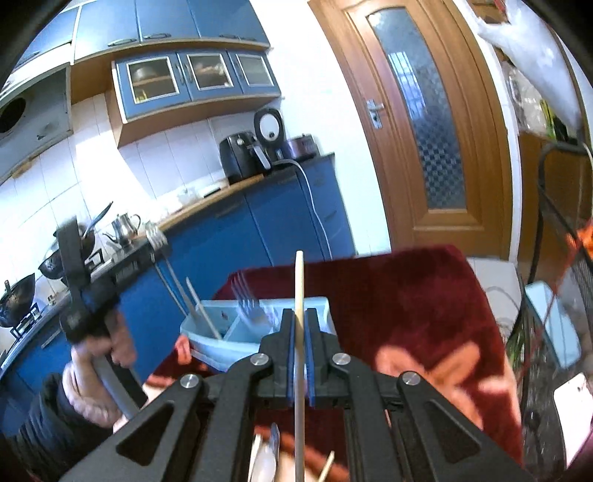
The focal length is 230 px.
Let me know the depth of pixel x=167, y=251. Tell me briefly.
Along the camera's viewing axis, pixel x=167, y=251 is 26.7 cm out.
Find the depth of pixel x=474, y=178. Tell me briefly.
Along the camera's viewing axis, pixel x=474, y=178 is 92.2 cm out.
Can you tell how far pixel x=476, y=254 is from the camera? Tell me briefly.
The distance from the camera to pixel x=476, y=254 is 110.6 cm.
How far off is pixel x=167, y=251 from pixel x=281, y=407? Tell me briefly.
Between pixel x=281, y=407 and pixel x=167, y=251, the distance is 26.7 cm.
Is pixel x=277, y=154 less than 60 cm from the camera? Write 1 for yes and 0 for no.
0
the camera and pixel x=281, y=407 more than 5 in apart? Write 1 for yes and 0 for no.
0
